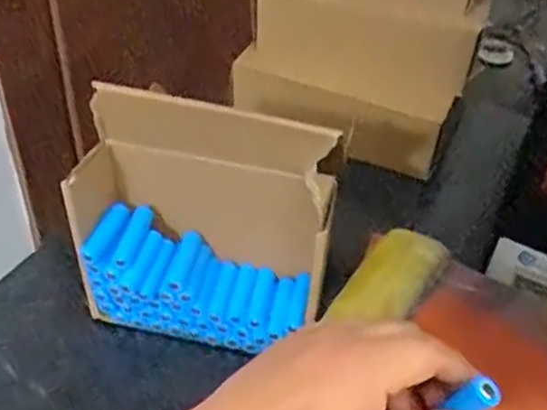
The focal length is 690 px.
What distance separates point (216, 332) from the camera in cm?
50.1

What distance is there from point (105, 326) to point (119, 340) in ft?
0.066

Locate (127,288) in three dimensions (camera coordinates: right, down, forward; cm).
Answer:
(-9.9, 5.7, 47.7)

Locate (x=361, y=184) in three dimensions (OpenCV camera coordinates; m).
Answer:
(0.079, -0.018, 0.627)

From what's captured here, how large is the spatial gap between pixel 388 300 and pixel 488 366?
0.067 m

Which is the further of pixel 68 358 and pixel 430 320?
pixel 68 358

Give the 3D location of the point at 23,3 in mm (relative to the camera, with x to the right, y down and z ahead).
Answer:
(-247, -200, 693)

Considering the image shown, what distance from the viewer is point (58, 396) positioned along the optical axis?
0.540 meters

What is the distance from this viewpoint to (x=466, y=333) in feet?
1.285

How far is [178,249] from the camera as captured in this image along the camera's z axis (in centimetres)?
50.0

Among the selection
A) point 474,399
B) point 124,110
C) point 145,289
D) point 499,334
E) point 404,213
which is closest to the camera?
point 474,399

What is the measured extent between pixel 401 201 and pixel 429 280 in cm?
23.6

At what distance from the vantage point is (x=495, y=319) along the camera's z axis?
39.7 cm

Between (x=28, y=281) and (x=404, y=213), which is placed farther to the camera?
(x=404, y=213)

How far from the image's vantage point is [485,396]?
31.4 centimetres

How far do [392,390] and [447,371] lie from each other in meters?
0.029

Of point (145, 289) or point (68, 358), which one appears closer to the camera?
point (145, 289)

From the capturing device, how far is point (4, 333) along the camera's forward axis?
1.675ft

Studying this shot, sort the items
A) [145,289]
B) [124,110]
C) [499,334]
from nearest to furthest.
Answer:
1. [499,334]
2. [124,110]
3. [145,289]

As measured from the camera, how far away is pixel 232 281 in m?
0.511

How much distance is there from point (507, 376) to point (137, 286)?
244 mm

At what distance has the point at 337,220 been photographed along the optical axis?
644 millimetres

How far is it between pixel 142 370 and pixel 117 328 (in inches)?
1.99
